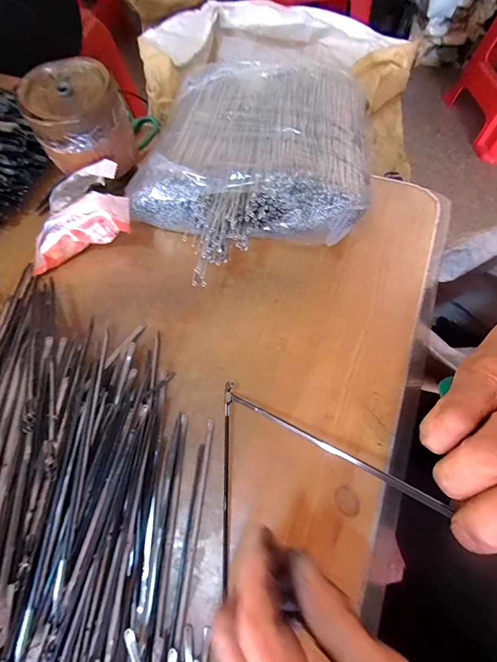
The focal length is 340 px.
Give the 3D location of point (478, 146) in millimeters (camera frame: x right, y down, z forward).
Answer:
(860, -689, 1268)

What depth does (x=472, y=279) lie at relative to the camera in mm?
743

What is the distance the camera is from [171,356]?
309 mm

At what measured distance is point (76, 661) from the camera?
0.21m

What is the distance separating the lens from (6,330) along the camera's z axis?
0.29 meters

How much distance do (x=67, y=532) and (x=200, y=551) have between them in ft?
0.30

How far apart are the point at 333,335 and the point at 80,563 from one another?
25.6 cm

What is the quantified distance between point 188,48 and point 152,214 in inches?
11.02

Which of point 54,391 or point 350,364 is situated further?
point 350,364

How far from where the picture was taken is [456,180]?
1.22 meters

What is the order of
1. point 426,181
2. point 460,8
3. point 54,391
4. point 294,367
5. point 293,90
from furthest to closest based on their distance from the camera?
point 460,8 → point 426,181 → point 293,90 → point 294,367 → point 54,391

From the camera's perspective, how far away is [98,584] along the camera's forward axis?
0.23 m

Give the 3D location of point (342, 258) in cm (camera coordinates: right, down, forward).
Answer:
(9.5, -7.4, 34.3)

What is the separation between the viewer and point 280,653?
0.13 meters

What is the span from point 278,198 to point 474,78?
157.1cm

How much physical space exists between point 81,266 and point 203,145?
175 mm

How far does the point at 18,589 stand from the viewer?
0.651 ft

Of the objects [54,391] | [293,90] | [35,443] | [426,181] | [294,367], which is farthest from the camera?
[426,181]

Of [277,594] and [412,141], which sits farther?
[412,141]

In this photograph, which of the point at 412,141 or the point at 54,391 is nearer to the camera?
the point at 54,391

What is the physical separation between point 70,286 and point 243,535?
0.28 m

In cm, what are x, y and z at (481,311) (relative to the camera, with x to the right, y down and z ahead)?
(54.3, -4.6, 79.3)

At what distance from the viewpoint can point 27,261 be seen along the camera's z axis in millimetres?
363
